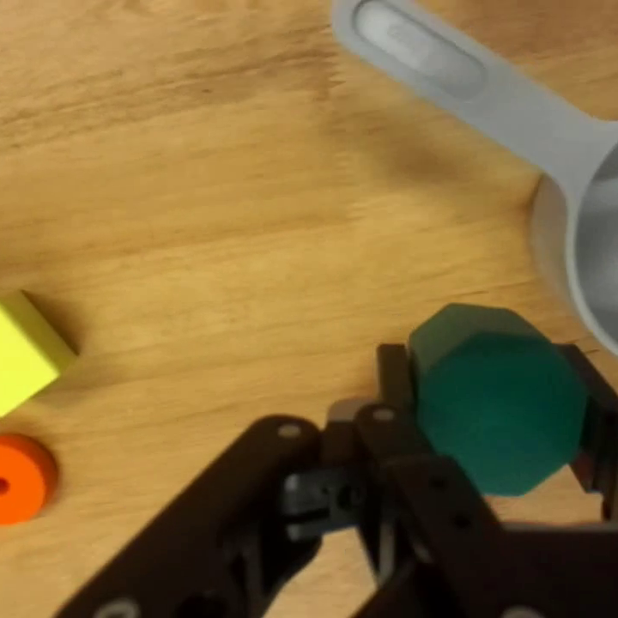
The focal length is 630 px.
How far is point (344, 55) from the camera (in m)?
0.22
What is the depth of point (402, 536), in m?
0.10
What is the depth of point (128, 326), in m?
0.24
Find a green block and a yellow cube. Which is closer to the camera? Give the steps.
Green block: at (496, 402), depth ~ 14.1 cm
Yellow cube: at (4, 354), depth ~ 21.4 cm
Compare the depths: 14.1 < 21.4
Closer to the camera: green block
